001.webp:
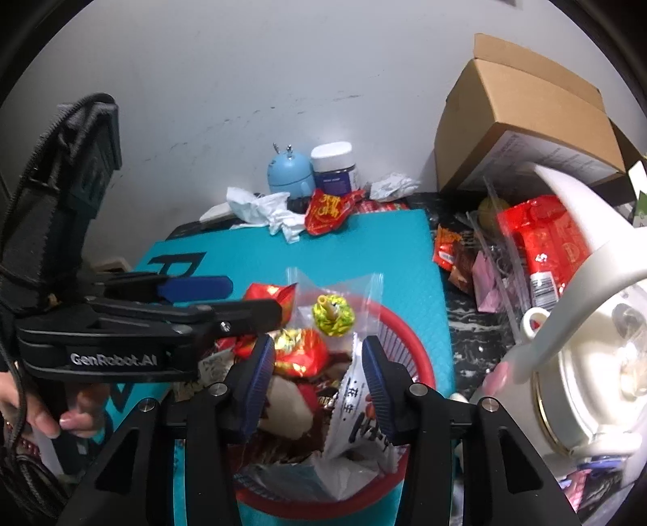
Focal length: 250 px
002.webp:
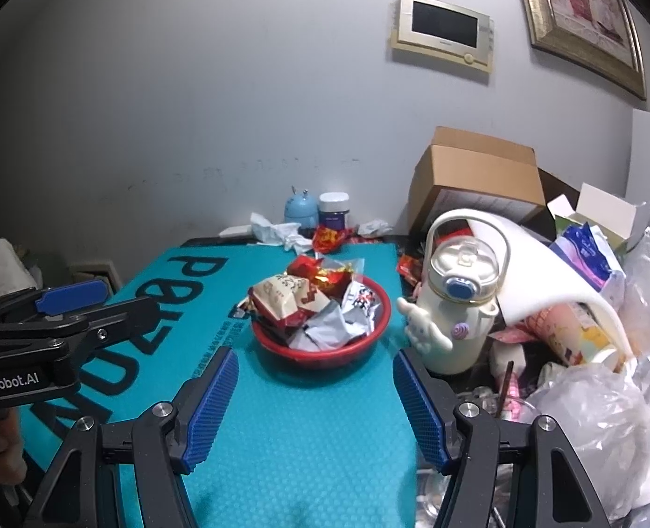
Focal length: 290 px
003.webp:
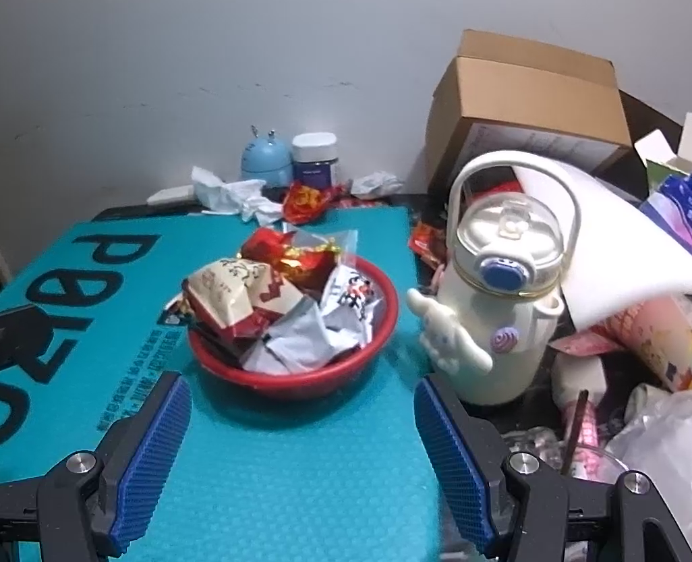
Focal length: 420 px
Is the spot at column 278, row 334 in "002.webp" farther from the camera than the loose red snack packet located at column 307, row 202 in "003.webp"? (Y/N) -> N
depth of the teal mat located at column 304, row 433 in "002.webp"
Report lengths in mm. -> 266 millimeters
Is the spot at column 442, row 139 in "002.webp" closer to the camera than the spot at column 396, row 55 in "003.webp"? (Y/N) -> Y
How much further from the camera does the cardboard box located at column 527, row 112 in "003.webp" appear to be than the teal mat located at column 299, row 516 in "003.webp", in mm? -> 161 millimeters
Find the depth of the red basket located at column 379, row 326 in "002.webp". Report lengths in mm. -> 322 millimeters
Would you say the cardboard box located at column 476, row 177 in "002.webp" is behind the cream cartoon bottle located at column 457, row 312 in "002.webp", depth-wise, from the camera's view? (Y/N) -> Y
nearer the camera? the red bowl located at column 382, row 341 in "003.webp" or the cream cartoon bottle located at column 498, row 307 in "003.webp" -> the cream cartoon bottle
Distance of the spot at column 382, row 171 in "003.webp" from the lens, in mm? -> 675 millimeters
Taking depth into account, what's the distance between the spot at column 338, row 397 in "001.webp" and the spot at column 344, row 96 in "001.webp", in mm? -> 413 millimeters
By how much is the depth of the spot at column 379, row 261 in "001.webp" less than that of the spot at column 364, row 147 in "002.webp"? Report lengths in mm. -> 326 millimeters
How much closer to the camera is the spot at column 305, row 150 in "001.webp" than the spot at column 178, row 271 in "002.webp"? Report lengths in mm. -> 184 millimeters
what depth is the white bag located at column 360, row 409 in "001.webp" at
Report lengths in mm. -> 113 millimeters
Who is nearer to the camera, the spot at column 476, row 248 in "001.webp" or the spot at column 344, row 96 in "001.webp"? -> the spot at column 476, row 248 in "001.webp"
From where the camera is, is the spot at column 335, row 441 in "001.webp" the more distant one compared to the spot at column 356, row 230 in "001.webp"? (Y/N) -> N
